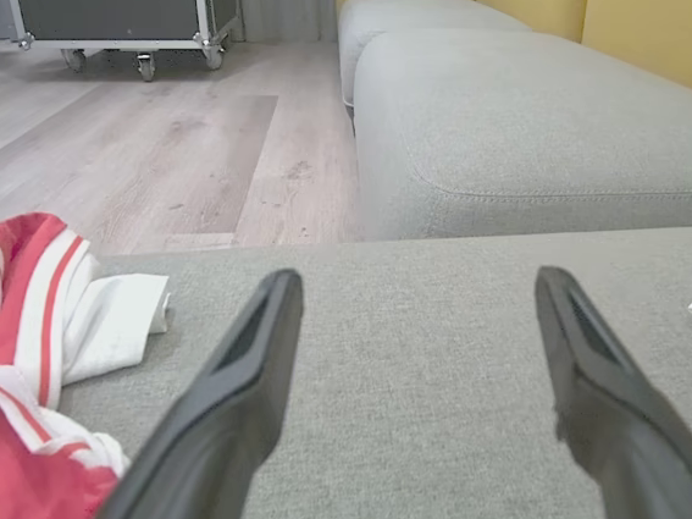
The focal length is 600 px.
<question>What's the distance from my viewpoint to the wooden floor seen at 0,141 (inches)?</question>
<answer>71.1in</answer>
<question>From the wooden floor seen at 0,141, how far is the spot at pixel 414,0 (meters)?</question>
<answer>1.399m</answer>
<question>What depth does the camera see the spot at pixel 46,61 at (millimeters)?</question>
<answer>2796mm</answer>
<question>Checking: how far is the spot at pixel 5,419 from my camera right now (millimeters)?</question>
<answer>215mm</answer>
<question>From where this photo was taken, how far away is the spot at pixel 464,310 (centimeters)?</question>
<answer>31.2cm</answer>
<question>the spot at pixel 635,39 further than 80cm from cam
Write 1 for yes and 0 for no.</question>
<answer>1</answer>
